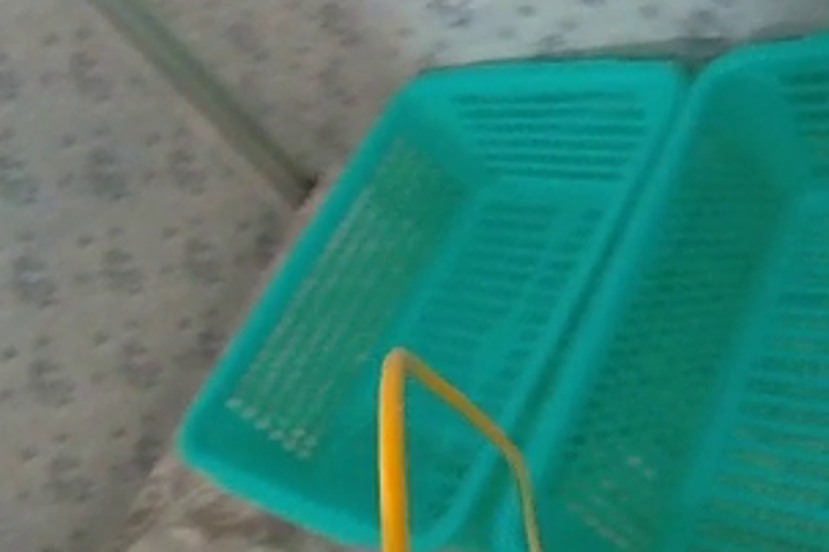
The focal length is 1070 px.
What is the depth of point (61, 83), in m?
0.91
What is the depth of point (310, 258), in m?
0.79
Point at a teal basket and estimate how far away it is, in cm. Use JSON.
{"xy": [458, 241], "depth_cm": 85.1}
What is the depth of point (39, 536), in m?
0.90
